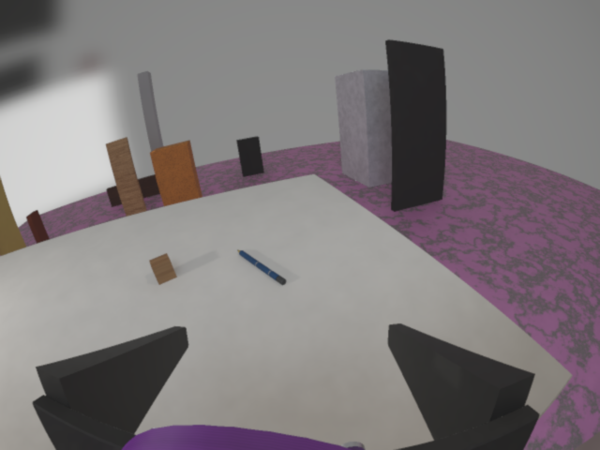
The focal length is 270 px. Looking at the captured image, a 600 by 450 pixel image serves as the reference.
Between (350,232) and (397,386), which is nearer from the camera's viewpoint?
(397,386)

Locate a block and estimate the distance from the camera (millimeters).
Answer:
(162, 268), 393 millimeters

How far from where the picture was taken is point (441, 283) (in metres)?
0.33

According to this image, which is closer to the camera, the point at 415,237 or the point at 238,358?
the point at 238,358

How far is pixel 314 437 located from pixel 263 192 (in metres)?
0.65

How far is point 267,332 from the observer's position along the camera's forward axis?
0.30 meters

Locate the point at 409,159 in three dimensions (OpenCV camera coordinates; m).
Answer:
(0.800, -0.477, 1.806)

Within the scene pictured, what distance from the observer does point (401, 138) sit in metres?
1.72

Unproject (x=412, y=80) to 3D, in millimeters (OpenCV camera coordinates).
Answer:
(780, -1009, 1558)

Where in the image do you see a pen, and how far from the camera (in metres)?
[262,267], 0.402 metres

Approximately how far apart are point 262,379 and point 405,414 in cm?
14.2

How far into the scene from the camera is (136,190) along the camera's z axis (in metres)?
2.02

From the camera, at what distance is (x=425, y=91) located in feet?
5.31

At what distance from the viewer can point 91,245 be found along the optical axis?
56.8cm

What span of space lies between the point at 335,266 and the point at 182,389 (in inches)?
10.73

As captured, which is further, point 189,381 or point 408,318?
point 408,318

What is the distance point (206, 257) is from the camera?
0.46 meters

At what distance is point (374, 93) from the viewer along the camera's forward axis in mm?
2121

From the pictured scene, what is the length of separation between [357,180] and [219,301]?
8.195ft
